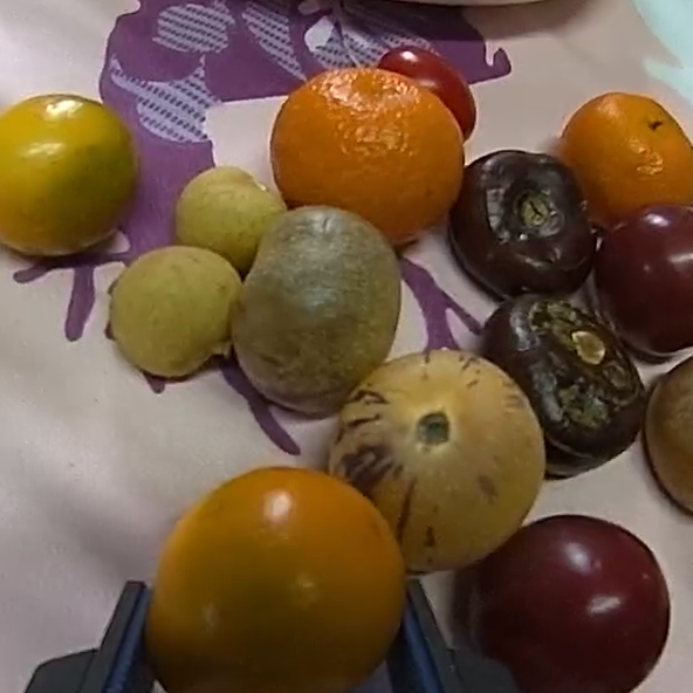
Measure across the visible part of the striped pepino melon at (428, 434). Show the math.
True span ~ 4.0 cm
Edges: (376, 370), (510, 535)
Span in the image = sqrt((510 - 376)**2 + (535 - 370)**2) = 213 px
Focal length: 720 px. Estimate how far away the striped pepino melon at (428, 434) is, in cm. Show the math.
Distance from the camera = focal length * true span / span in the image = 720 * 4.0 / 213 = 13.5 cm
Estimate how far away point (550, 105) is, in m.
0.216
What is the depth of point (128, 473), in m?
0.149
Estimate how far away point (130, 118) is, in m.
0.189
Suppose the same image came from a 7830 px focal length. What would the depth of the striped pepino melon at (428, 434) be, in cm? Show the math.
Distance from the camera = focal length * true span / span in the image = 7830 * 4.0 / 213 = 147.0 cm
